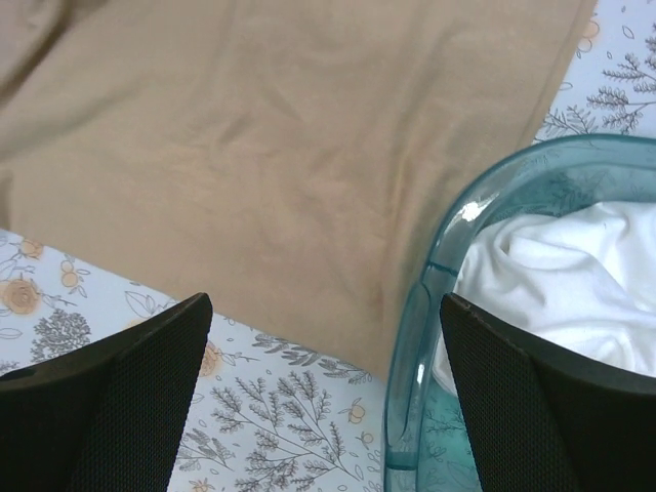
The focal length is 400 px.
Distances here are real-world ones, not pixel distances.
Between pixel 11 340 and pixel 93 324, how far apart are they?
0.070m

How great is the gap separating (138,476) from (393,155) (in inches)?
9.10

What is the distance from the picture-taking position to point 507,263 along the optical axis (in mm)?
214

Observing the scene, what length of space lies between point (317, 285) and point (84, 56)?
237 millimetres

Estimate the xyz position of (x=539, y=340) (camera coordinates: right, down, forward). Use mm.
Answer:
(52, 22, 98)

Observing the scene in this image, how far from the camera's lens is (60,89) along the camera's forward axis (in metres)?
0.293

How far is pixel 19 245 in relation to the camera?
302mm

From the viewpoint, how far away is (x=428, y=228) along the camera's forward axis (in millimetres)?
271

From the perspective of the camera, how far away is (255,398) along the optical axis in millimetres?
289

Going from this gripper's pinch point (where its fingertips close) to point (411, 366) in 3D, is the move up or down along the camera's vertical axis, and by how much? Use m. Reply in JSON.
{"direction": "down", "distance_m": 0.038}

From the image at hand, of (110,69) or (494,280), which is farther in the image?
(110,69)

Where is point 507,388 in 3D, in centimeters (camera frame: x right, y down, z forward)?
(4.2, 3.2, 9.3)

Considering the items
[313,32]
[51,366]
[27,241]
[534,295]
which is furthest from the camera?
[27,241]

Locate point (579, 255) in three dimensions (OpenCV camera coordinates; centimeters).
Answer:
(13.1, 0.3, 20.8)

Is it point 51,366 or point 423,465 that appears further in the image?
point 423,465

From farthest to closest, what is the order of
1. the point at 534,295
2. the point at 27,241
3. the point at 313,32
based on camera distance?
the point at 27,241
the point at 313,32
the point at 534,295

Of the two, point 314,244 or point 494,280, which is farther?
point 314,244

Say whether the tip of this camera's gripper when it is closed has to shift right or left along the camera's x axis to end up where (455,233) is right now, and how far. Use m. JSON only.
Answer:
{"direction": "right", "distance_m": 0.061}

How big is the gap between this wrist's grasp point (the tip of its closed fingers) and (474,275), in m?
0.111

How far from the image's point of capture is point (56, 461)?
0.218 ft

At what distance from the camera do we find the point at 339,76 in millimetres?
273

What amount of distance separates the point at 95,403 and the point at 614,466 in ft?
0.293

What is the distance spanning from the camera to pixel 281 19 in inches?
10.83

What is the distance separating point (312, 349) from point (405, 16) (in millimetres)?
235

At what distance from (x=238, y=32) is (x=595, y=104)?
0.798 ft

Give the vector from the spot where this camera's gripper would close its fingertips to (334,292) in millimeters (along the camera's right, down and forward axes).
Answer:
(6, 10, 131)

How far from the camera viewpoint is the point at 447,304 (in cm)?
14.2
